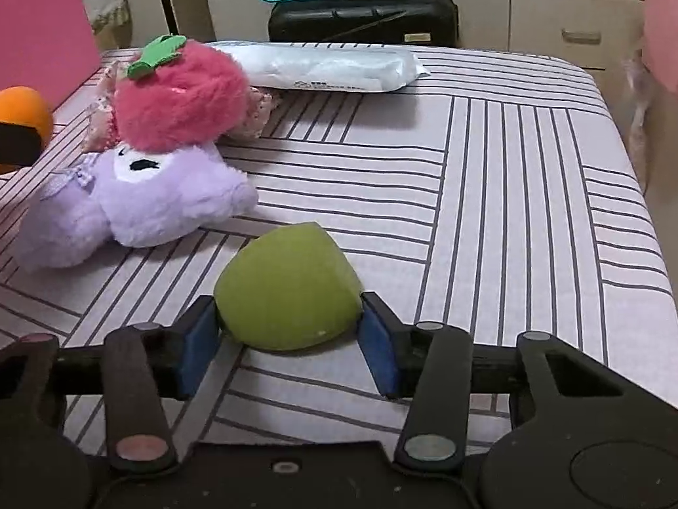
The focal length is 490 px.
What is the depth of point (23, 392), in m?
0.065
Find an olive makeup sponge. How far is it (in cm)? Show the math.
Location: (290, 291)
Opposite edges: (225, 325), (348, 261)
Span in pixels = sqrt((348 - 225)^2 + (325 - 261)^2) = 139 px
True span: about 4.1 cm
Distance from the camera = focal length * true span / span in pixels = 490 * 4.1 / 139 = 14.5 cm
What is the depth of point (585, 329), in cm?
14.5
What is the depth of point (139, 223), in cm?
18.6
